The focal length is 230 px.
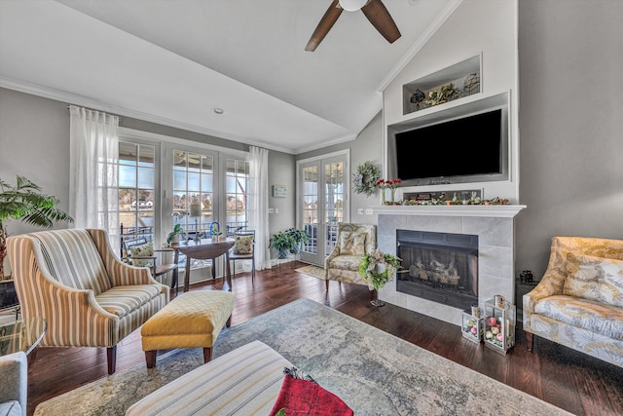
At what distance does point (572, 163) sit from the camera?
2.27 m

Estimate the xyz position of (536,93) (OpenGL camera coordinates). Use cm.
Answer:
(236, 120, -242)

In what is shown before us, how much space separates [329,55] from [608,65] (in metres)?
2.57

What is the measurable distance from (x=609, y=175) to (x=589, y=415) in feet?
6.64

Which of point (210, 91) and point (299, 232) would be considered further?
point (299, 232)

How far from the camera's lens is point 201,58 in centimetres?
204

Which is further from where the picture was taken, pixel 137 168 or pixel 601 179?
pixel 137 168

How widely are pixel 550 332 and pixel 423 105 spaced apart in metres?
2.47

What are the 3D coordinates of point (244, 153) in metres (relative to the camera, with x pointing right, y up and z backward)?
(-1.26, 1.03, -4.39)

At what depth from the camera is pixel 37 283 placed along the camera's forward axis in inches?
63.4

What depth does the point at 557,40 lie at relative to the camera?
7.68ft

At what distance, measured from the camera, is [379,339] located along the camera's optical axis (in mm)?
2098

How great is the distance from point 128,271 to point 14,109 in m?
2.09

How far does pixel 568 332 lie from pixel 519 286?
70 centimetres

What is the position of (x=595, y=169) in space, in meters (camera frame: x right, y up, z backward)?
(2.67, 0.37, -2.18)

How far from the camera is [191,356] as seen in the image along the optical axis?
1.89 metres

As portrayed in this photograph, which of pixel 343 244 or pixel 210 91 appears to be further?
pixel 343 244

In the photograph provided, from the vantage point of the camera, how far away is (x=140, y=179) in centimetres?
327

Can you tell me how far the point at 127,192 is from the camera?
10.3 feet

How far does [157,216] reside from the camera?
340 cm

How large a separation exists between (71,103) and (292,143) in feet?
10.3

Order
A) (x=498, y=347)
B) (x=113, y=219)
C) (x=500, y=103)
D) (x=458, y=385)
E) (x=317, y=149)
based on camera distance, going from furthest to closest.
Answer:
(x=317, y=149), (x=113, y=219), (x=500, y=103), (x=498, y=347), (x=458, y=385)

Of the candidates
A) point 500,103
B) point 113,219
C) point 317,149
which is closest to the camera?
point 500,103
